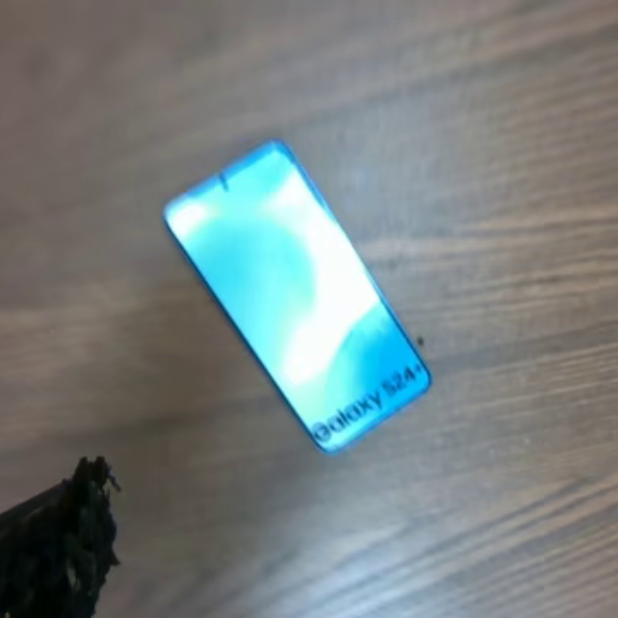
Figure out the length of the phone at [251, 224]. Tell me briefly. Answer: 6.2 in, roughly.
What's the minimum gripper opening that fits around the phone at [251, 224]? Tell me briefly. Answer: Probably around 2.9 in.
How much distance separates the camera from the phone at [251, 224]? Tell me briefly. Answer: Estimated at 11.5 in.
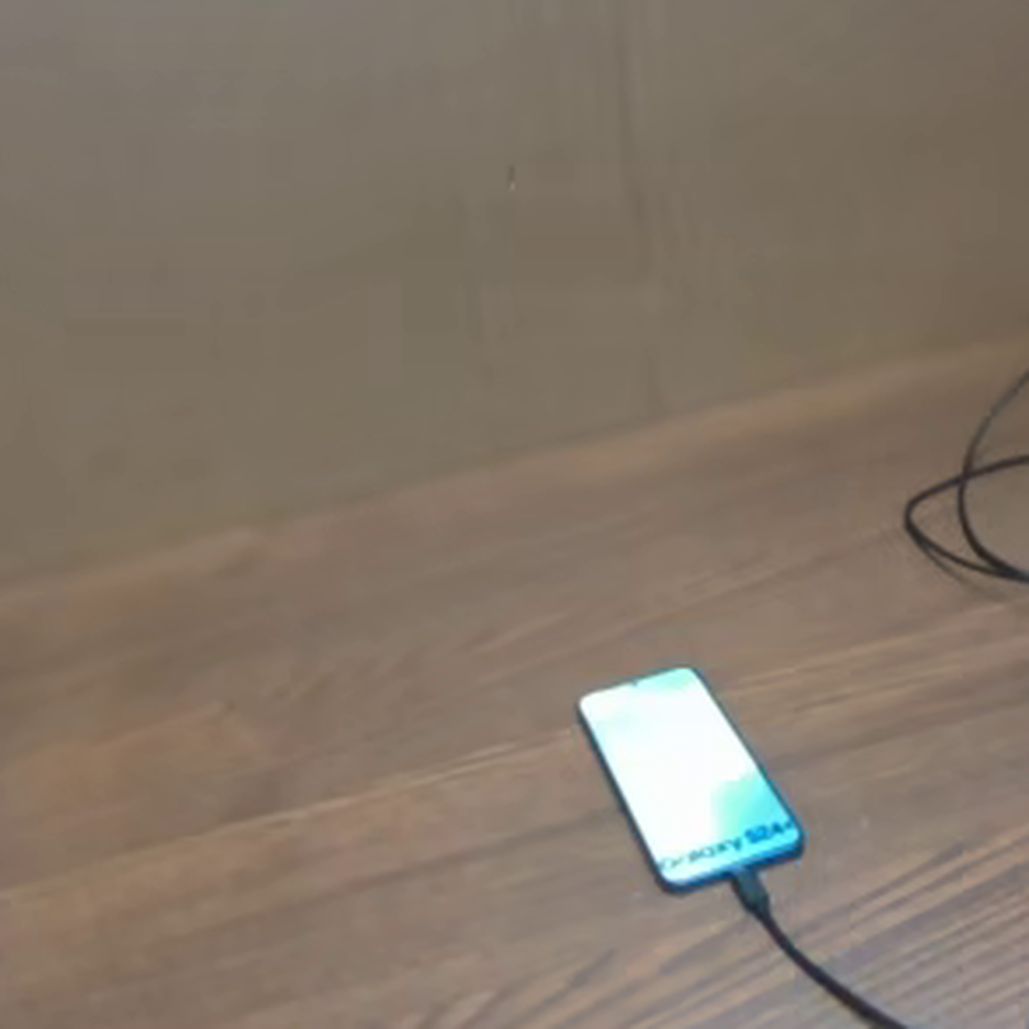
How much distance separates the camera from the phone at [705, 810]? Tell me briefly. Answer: Estimated at 23.2 in.
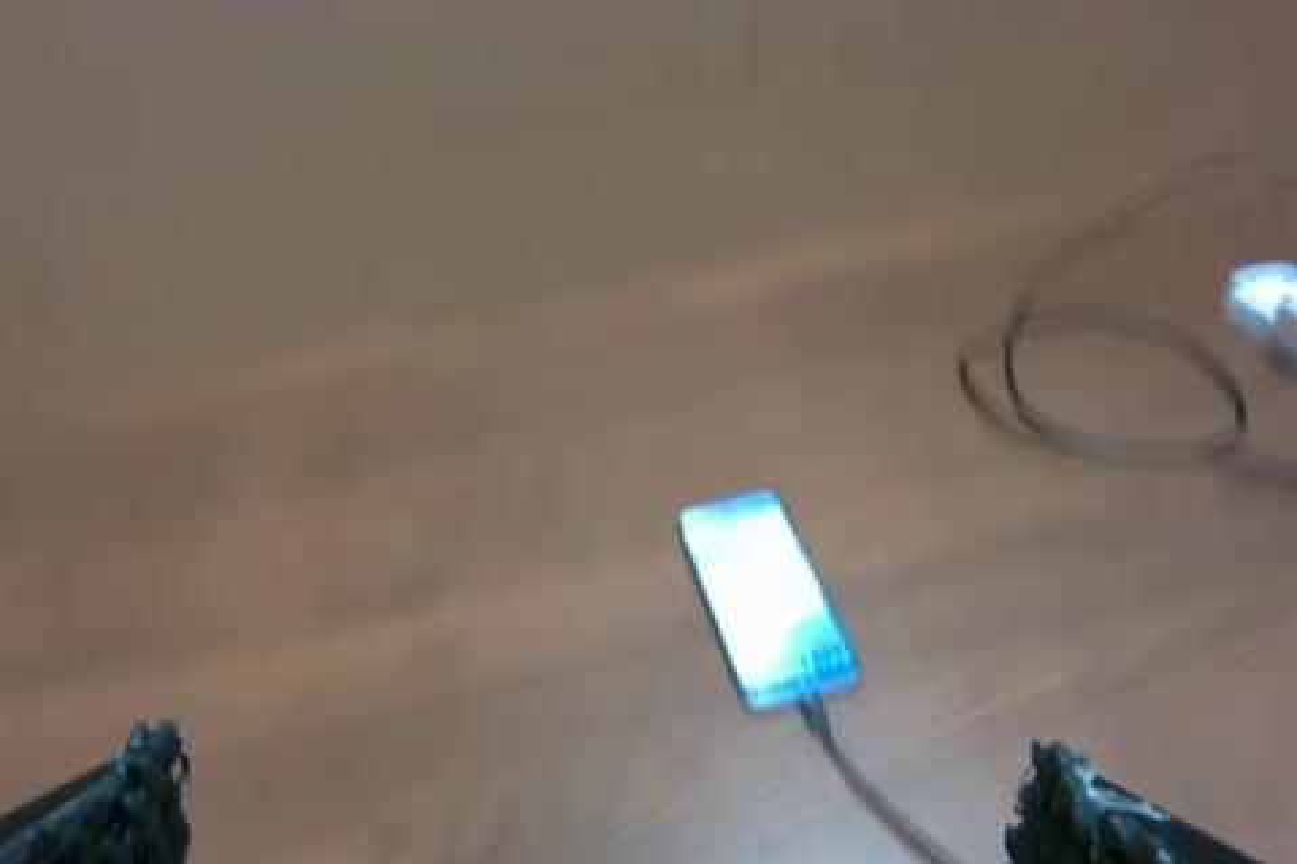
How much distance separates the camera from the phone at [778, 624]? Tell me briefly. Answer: Estimated at 22.6 in.
